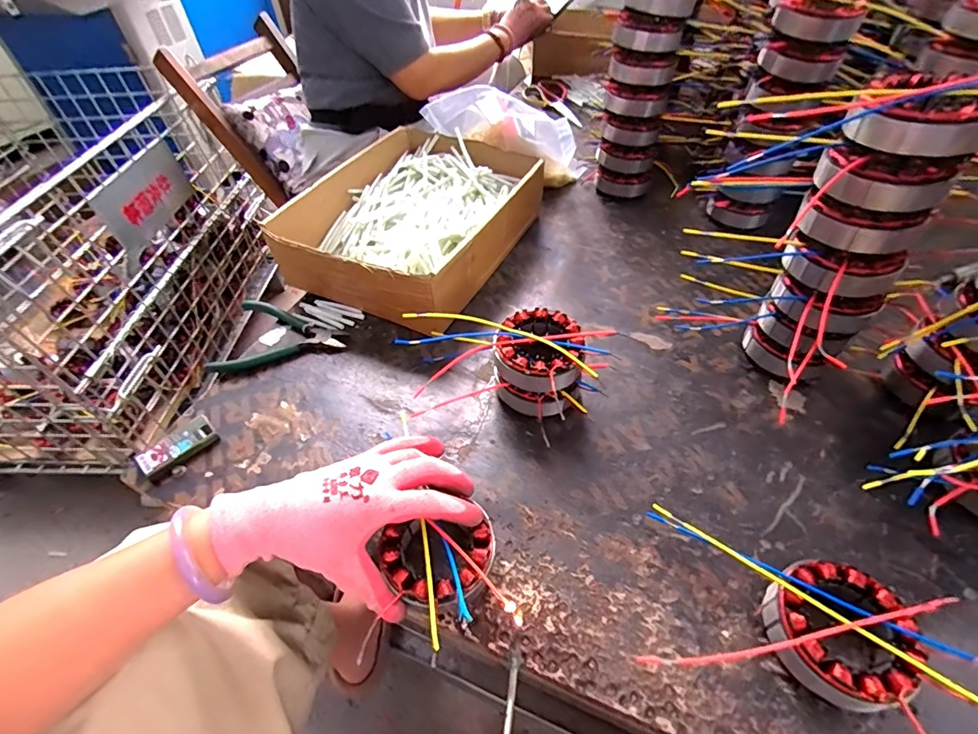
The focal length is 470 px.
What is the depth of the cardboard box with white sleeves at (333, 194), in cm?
64.1
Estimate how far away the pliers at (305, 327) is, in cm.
54.6
